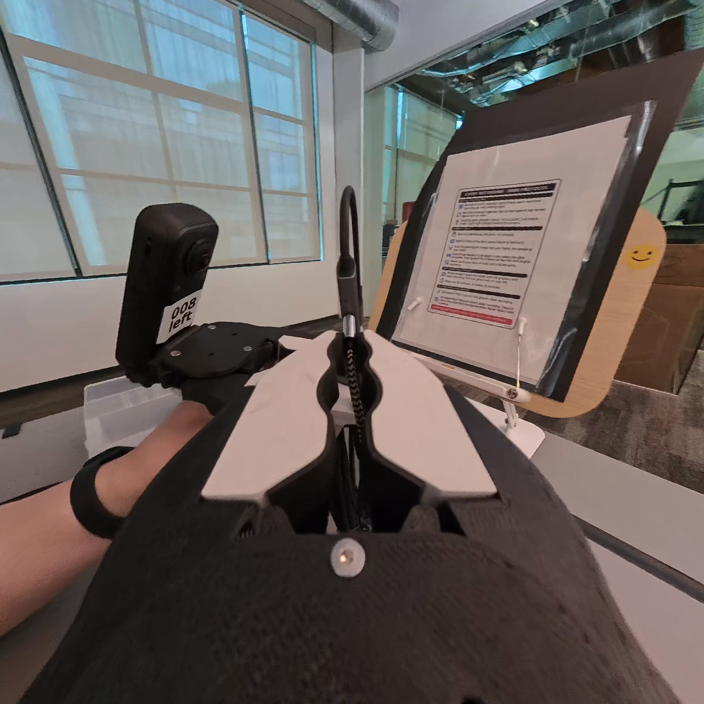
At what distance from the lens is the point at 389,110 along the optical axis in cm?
378.6

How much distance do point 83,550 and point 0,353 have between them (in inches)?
109.97

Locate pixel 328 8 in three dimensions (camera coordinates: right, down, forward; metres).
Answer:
(-0.181, -2.632, 2.262)

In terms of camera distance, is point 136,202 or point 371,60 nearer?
point 136,202

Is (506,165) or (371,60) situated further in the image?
(371,60)

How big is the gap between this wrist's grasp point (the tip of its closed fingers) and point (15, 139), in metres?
3.018

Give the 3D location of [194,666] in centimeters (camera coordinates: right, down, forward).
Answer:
(-2.1, 4.2, 3.9)

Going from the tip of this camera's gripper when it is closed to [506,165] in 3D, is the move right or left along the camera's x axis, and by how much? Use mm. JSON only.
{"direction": "right", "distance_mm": 200}

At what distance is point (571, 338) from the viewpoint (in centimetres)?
32.6

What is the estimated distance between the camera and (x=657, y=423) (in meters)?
1.712

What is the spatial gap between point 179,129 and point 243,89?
723mm

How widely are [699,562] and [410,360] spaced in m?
0.441

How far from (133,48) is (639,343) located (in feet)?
13.552

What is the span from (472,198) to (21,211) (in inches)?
113.16

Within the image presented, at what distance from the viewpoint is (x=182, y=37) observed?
7.429 ft

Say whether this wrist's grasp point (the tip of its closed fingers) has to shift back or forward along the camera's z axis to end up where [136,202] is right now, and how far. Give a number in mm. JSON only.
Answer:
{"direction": "forward", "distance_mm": 2174}

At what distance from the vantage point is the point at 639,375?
209.3 centimetres

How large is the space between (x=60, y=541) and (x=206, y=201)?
10.057 feet

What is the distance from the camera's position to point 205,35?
2.353m

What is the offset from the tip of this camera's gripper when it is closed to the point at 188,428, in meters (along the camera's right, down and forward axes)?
(-0.109, 0.059, 0.054)

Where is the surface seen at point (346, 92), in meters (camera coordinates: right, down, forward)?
(-0.058, -2.646, 3.008)

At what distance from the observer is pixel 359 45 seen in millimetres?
2771

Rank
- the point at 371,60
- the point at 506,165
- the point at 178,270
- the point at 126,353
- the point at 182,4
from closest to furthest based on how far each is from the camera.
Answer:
the point at 178,270 → the point at 126,353 → the point at 506,165 → the point at 182,4 → the point at 371,60

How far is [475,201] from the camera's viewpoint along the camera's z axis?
408mm

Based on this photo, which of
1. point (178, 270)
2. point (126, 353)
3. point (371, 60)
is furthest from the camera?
point (371, 60)

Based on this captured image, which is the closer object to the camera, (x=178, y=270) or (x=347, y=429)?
(x=178, y=270)

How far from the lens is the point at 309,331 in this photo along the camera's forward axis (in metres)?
3.443
